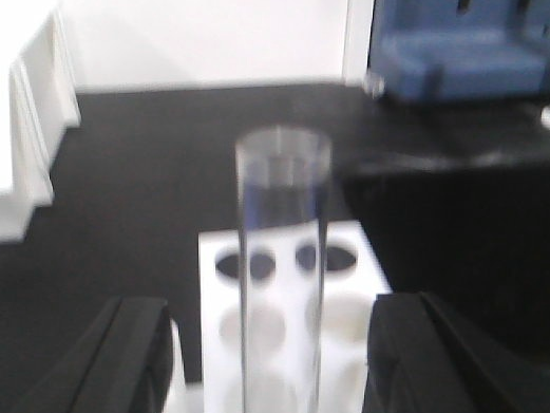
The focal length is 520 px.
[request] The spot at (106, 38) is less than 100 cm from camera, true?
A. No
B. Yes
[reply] B.
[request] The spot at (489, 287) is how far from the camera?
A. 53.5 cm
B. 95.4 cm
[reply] A.
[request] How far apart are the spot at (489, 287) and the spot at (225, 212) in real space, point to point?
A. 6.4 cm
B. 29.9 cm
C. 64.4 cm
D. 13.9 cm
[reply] B.
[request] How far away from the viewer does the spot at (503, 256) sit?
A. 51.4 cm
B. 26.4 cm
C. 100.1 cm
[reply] A.
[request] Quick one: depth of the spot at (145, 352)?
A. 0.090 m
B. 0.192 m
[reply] A.
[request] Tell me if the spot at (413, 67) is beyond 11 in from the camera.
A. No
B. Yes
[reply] B.
